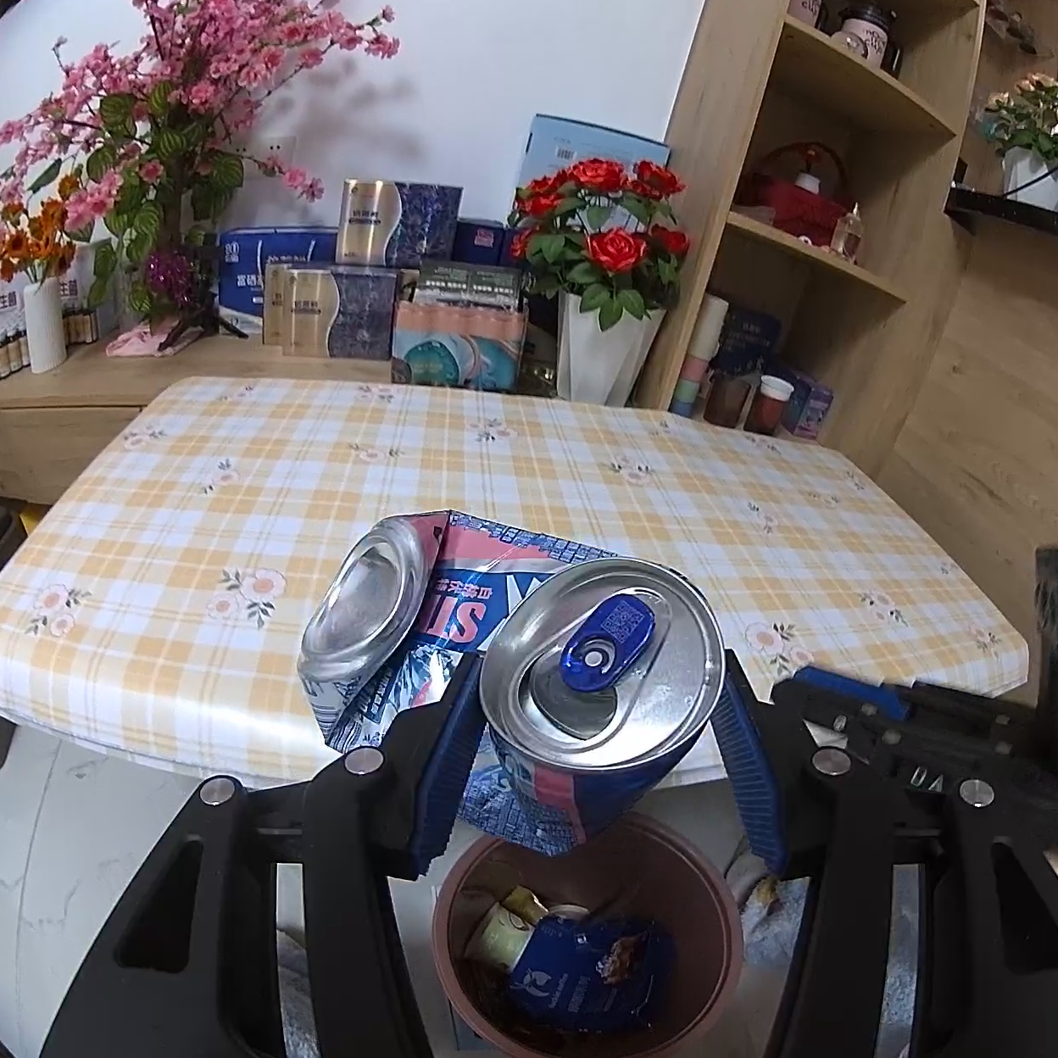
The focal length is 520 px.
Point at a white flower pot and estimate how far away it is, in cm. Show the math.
Location: (600, 362)
Edge pixels: (559, 346), (644, 360)
Apparent span = √((644 - 559)² + (360 - 346)²) = 86 px
Physical span ≈ 14.0 cm
Distance = focal length × physical span / apparent span = 520 × 14.0 / 86 = 84.7 cm
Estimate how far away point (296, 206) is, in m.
0.802
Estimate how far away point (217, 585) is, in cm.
33.0
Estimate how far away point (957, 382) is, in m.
0.800
